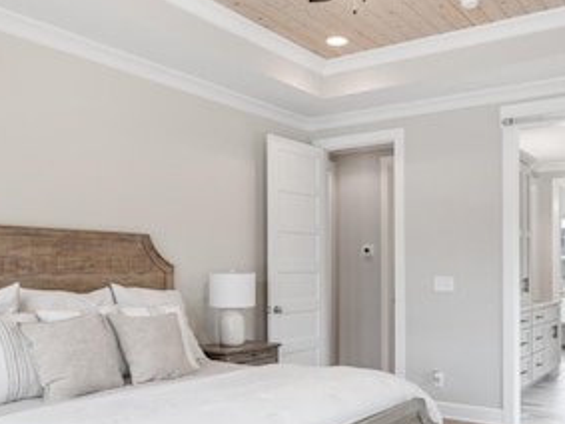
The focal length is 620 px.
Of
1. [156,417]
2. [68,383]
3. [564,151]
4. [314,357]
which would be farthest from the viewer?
[564,151]

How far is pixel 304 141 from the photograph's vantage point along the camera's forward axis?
5.72 m

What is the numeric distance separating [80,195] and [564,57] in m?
3.17

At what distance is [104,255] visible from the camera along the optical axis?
3929mm

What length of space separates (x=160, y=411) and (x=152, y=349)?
85cm

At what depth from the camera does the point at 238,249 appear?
4.96 meters

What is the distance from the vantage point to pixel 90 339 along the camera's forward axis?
2.91 meters

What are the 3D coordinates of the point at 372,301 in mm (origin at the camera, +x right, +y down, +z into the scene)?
(934, 920, 6237)

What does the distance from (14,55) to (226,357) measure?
2189 millimetres

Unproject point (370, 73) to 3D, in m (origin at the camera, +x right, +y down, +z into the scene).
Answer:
(0.70, -1.06, 4.88)

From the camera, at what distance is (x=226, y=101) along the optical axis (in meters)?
4.91

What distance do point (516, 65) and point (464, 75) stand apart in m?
0.38

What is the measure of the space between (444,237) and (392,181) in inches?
55.5

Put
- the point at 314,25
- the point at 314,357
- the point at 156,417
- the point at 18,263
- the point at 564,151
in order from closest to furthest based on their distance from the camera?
the point at 156,417, the point at 18,263, the point at 314,25, the point at 314,357, the point at 564,151

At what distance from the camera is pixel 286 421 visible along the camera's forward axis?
228 cm

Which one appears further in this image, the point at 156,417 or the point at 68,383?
the point at 68,383

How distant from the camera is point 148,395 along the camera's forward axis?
2.61 m

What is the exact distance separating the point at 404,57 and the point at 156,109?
1.84 metres

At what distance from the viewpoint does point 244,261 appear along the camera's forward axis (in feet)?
16.4

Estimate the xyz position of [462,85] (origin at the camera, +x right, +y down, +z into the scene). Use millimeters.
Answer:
(1349, -934, 4599)

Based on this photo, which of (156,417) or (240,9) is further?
(240,9)

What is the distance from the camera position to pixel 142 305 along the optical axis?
12.1ft
